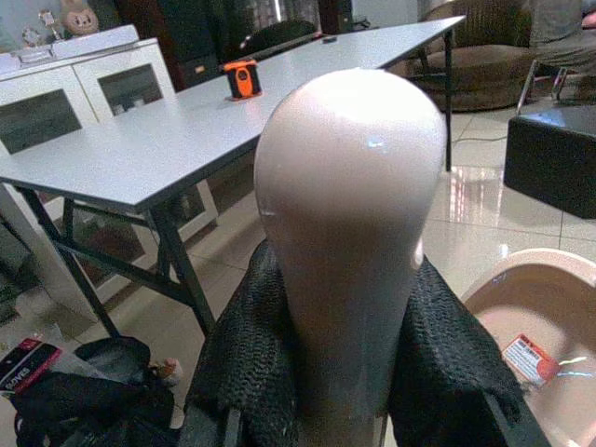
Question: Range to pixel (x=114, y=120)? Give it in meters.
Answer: 1.034 meters

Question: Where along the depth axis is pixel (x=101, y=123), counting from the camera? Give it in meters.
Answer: 1.049 meters

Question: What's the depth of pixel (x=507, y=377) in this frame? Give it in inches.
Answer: 2.2 inches

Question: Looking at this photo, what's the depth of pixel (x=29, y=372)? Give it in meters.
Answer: 0.783 meters

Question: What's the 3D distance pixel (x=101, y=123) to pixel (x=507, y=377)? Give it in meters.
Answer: 1.193 meters

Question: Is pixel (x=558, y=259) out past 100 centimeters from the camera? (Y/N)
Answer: N

